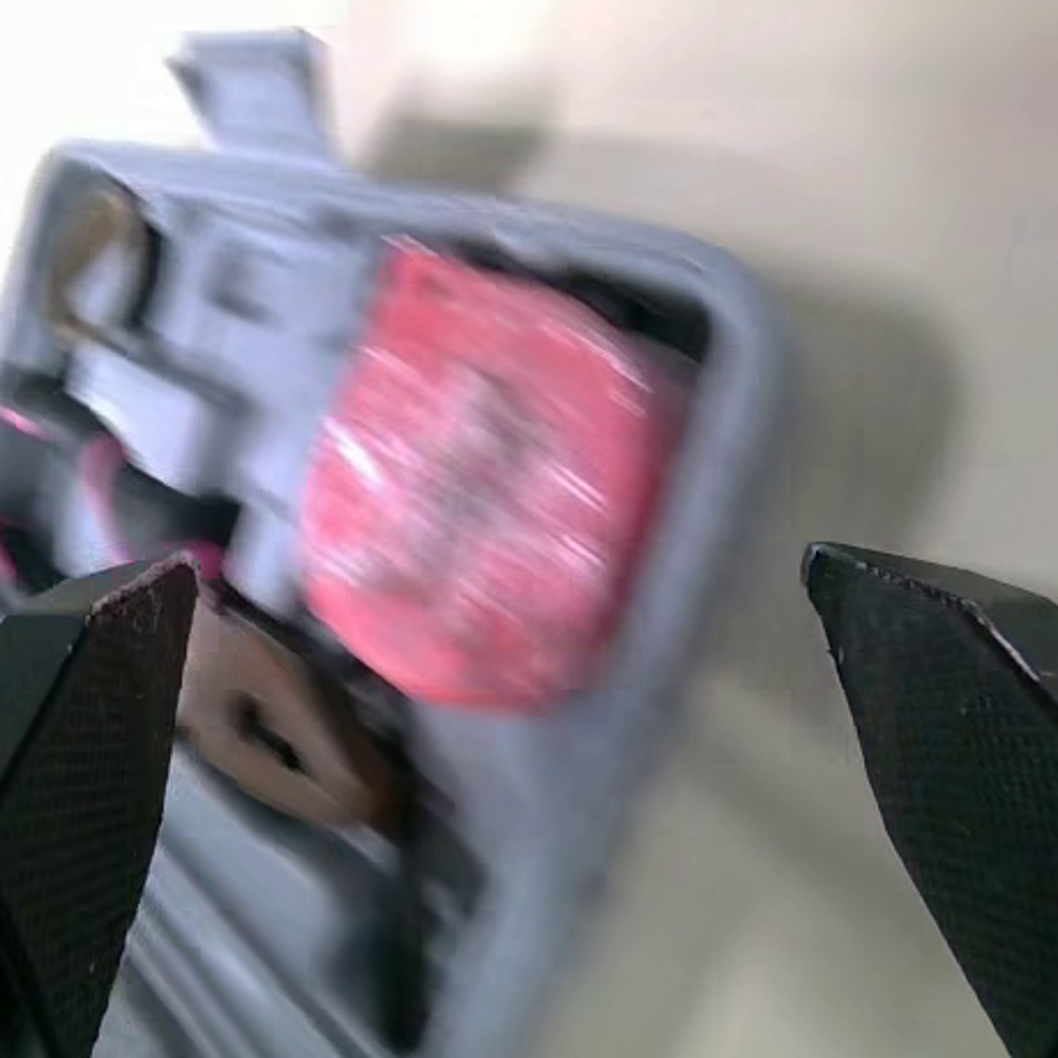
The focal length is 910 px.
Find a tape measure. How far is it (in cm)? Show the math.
Position in the image: (480, 508)
Edge pixels: (404, 690), (557, 292)
Apparent size = √((557 - 404)² + (690 - 292)²) = 426 px
Real size ≈ 5.6 cm
Distance = focal length × real size / apparent size = 910 × 5.6 / 426 = 12.0 cm
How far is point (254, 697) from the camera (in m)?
0.147
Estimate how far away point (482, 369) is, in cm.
11.9
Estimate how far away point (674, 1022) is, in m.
0.108
